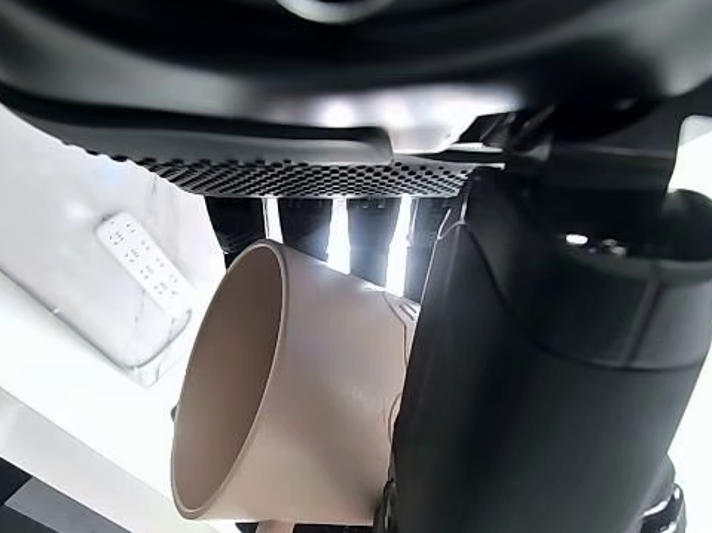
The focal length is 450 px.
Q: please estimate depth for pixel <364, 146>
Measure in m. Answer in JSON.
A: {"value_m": 0.063}
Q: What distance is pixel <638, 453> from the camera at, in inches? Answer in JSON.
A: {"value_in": 2.2}
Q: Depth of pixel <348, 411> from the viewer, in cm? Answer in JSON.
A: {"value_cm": 10.7}
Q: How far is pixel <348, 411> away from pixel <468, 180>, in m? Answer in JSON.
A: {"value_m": 0.066}
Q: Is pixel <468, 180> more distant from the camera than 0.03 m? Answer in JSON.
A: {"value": true}
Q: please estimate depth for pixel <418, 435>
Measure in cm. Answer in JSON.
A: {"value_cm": 7.1}
